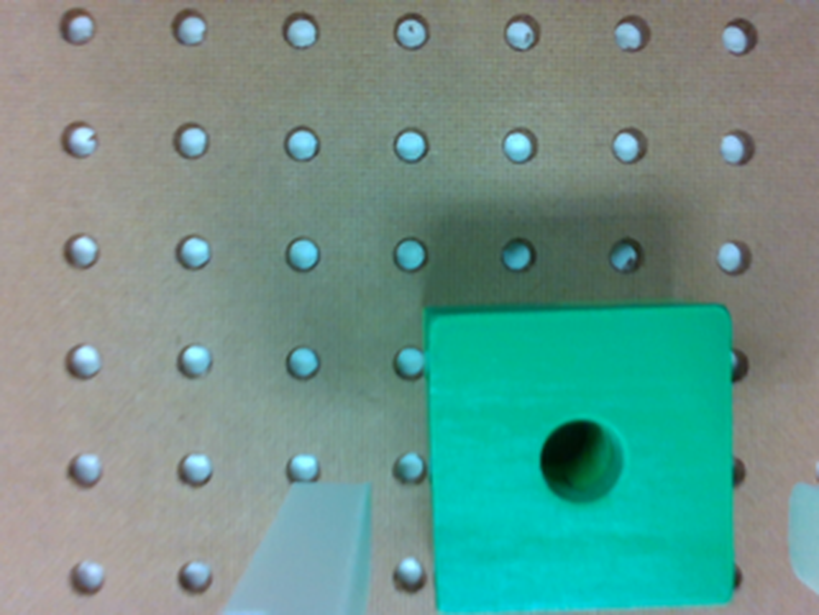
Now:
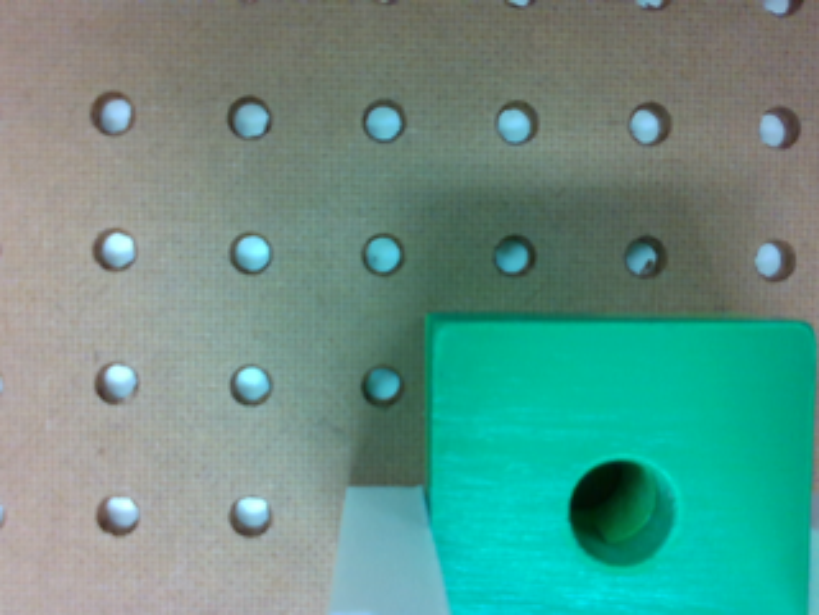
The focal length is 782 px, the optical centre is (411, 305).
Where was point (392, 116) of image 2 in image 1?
[418, 141]
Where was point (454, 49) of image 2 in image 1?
[468, 86]
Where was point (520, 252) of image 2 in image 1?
[524, 252]
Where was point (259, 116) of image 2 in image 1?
[309, 142]
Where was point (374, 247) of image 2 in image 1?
[403, 248]
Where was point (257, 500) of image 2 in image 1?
[308, 457]
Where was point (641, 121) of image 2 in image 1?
[622, 143]
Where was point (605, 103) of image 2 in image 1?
[592, 129]
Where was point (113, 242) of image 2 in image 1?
[192, 246]
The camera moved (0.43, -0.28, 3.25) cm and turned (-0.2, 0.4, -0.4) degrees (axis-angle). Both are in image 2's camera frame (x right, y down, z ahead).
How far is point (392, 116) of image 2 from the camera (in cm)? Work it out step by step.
Match in image 1: (418, 141)
Lens distortion: small
With the camera's turn undone = (418, 141) rotated by (0.2, -0.4, 0.4) degrees = (414, 138)
Disparity in x = 414 - 392 = 22 px
Pixels from centre = 414 - 411 = 3 px
Depth = (focal length * move right - pixels from centre * move ahead) / disparity = (782 * 0.43 - 3 * 3.25) / 22 = (336.26 - 9.75) / 22 = 326.51 / 22 = 14.8 cm
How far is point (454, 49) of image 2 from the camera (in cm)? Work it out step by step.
Match in image 1: (468, 86)
Lens distortion: small
With the camera's turn undone = (468, 86) rotated by (0.2, -0.4, 0.4) degrees = (464, 84)
Disparity in y = 84 - 49 = 35 px
Pixels from centre = 84 - 305 = -221 px
Depth = (focal length * move down - pixels from centre * move ahead) / disparity = (782 * (-0.28) - (-221) * 3.25) / 35 = (-218.96 - (-718.25)) / 35 = 499.29 / 35 = 14.3 cm
